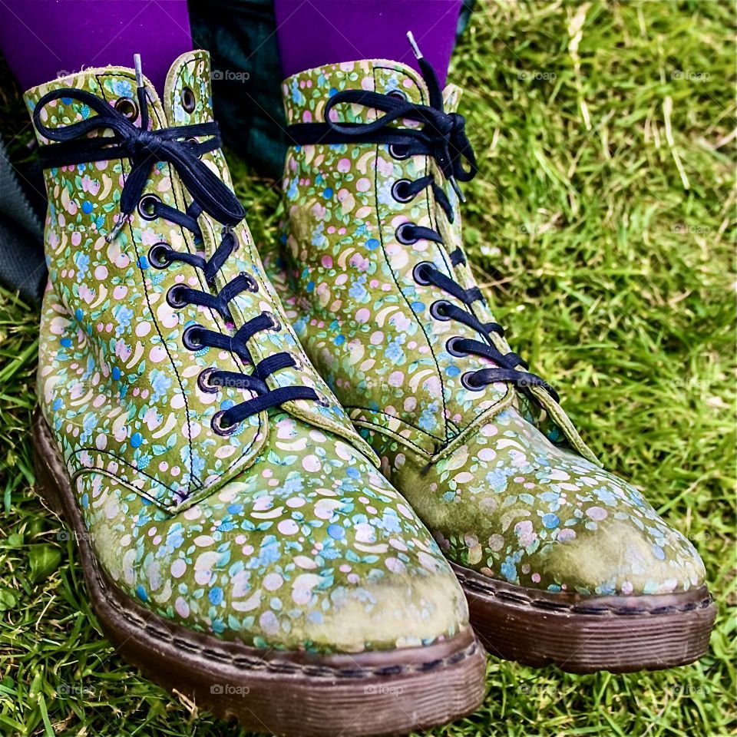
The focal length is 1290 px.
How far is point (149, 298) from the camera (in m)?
0.472
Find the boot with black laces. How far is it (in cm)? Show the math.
Position in the image: (463, 388)
Edge pixels: (297, 74), (619, 669)
Apparent size = √((619 - 297)² + (669 - 74)²) = 677 px
Real size ≈ 26.1 cm
Distance from the camera = focal length × real size / apparent size = 1290 × 26.1 / 677 = 49.7 cm
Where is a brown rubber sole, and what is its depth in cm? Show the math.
Position in the image: (587, 626)
Edge pixels: (472, 616), (707, 637)
Apparent size = √((707 - 472)² + (637 - 616)²) = 236 px
Real size ≈ 8.2 cm
Distance from the camera = focal length × real size / apparent size = 1290 × 8.2 / 236 = 44.8 cm
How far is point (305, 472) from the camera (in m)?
0.447
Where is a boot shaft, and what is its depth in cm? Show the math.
Position in the image: (137, 303)
Edge pixels: (109, 70), (192, 503)
Apparent size = √((192 - 109)² + (503 - 70)²) = 441 px
Real size ≈ 16.3 cm
Distance from the camera = focal length × real size / apparent size = 1290 × 16.3 / 441 = 47.7 cm
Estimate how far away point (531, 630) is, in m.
0.454
